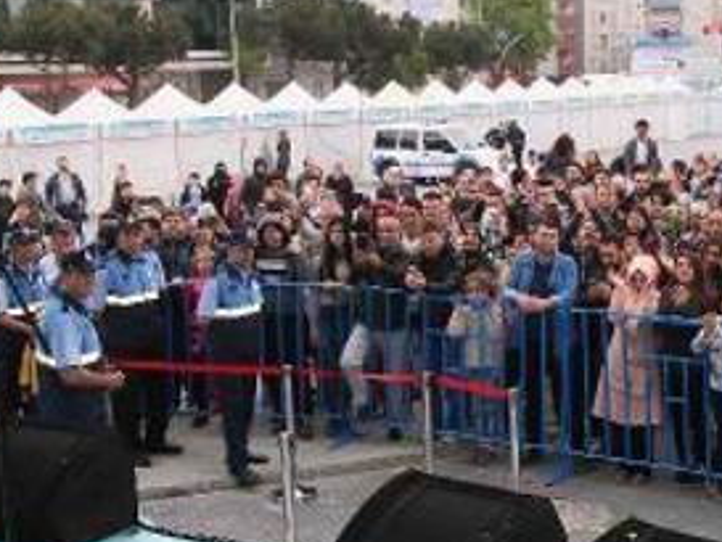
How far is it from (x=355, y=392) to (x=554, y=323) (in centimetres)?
192

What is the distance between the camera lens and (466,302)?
11.2 meters

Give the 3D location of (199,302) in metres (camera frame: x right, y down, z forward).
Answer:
(-1.14, 0.22, 11.75)

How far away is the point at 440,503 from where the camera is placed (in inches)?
204

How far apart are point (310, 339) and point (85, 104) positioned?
1935 cm

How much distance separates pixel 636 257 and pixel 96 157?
20384 mm

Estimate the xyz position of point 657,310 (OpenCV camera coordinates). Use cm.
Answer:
(194, 27, 1038)

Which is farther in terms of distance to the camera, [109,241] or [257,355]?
[109,241]

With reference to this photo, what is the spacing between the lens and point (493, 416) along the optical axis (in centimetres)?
1156

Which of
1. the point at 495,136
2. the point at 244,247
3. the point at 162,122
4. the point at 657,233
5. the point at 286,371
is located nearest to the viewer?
the point at 286,371

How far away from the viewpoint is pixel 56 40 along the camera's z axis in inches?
2945

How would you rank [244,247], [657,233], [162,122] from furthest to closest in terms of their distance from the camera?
[162,122] > [657,233] > [244,247]

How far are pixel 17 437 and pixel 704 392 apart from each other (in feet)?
16.9

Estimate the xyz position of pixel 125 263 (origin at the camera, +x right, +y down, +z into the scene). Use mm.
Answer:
(-1637, -65, 11561)

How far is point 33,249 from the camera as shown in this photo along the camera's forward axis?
11705 millimetres

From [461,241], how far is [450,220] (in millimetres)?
1720

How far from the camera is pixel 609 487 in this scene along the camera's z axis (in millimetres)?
10577

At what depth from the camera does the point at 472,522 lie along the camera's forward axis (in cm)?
496

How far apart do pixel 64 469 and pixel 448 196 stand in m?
12.0

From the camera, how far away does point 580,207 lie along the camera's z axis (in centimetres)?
1609

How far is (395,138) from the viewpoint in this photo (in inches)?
1439

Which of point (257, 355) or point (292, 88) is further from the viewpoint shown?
point (292, 88)

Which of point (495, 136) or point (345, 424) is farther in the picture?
point (495, 136)
